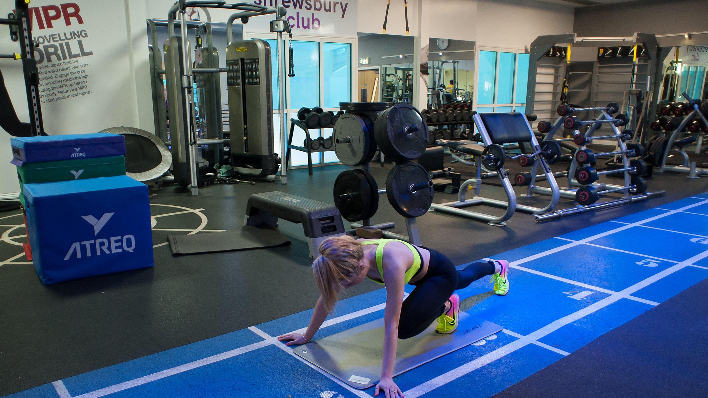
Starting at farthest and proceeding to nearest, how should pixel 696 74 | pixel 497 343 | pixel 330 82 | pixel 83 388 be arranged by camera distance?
pixel 696 74 > pixel 330 82 > pixel 497 343 > pixel 83 388

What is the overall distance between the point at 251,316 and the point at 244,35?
5.80 meters

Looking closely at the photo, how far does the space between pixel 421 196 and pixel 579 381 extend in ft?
5.90

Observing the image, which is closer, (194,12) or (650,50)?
(194,12)

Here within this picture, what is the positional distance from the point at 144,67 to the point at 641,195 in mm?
6269

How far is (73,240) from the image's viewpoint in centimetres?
308

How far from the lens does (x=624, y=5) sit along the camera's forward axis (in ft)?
39.0

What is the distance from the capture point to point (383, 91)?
34.2ft

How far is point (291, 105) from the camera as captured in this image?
26.8 ft

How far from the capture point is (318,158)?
879 centimetres

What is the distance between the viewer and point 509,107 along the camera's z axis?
1152 centimetres

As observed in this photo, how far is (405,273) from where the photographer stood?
2059 mm

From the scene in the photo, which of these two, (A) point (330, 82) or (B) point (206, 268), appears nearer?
(B) point (206, 268)

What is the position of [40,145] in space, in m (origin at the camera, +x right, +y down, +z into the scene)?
(-2.16, -0.37, 3.27)

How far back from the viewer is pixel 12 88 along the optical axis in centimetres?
548

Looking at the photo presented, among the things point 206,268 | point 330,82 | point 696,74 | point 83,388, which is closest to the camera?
point 83,388

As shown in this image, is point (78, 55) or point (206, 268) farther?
point (78, 55)

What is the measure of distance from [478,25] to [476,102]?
156cm

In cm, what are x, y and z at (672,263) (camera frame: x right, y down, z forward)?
(223, 45, 373)

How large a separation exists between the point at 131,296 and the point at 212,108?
176 inches

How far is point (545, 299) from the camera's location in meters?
3.01

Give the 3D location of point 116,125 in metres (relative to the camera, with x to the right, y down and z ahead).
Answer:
(-3.11, -0.97, 6.27)

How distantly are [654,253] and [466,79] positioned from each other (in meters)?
7.56
